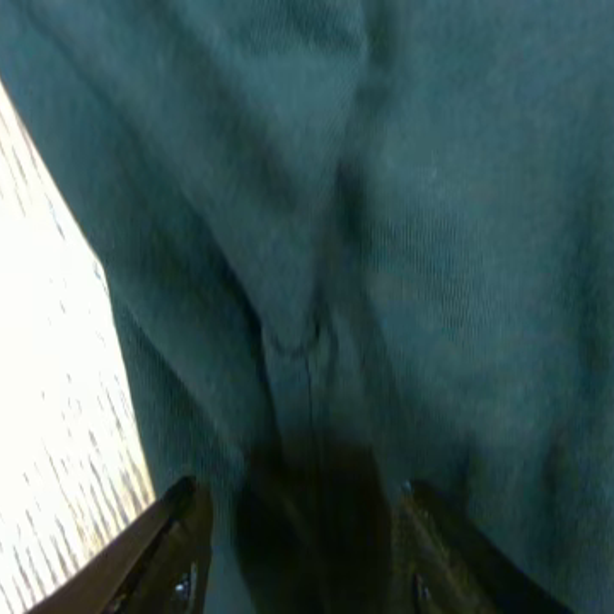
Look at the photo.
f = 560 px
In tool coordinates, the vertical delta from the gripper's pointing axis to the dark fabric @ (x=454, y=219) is 1.5 inches up.
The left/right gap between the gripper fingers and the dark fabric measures 1.3 inches to the right.
